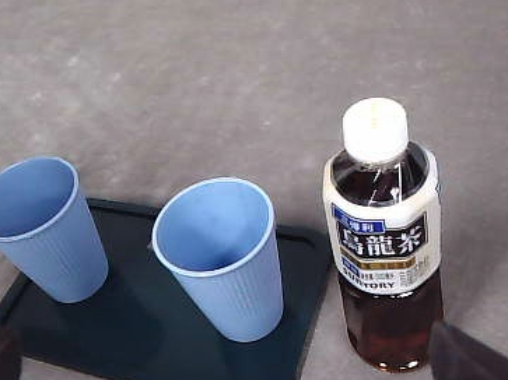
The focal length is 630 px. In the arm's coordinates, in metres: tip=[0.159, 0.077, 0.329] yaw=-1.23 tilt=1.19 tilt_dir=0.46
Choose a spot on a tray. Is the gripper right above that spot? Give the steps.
Tray: pixel (174, 351)
Where the gripper would land: below the picture
Error right in the picture ≈ -0.125 m
Error up in the picture ≈ 0.194 m
Picture right, in the arm's axes = (cos(yaw), sin(yaw)) = (cos(-1.23), sin(-1.23)) = (0.334, -0.942)
Picture up, in the arm's axes = (-sin(yaw), cos(yaw)) = (0.942, 0.334)
Move = error right * picture right + error up * picture up = -0.125 * (0.334, -0.942) + 0.194 * (0.942, 0.334) = (0.141, 0.183) m
Target = tip + move = (0.159, 0.077) + (0.141, 0.183) = (0.300, 0.260) m
Length of the move = sqrt(0.141^2 + 0.183^2) = 0.231 m
Lined up (within 0.02 m)? 0.231 >= 0.02, so no
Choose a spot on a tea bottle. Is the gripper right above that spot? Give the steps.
Tea bottle: pixel (384, 245)
Where the gripper would land: below the picture
Error right in the picture ≈ 0.039 m
Error up in the picture ≈ 0.153 m
Picture right, in the arm's axes = (cos(yaw), sin(yaw)) = (cos(-1.23), sin(-1.23)) = (0.334, -0.942)
Picture up, in the arm's axes = (-sin(yaw), cos(yaw)) = (0.942, 0.334)
Move = error right * picture right + error up * picture up = 0.039 * (0.334, -0.942) + 0.153 * (0.942, 0.334) = (0.157, 0.014) m
Target = tip + move = (0.159, 0.077) + (0.157, 0.014) = (0.316, 0.091) m
Length of the move = sqrt(0.157^2 + 0.014^2) = 0.158 m
Lined up (within 0.02 m)? 0.158 >= 0.02, so no
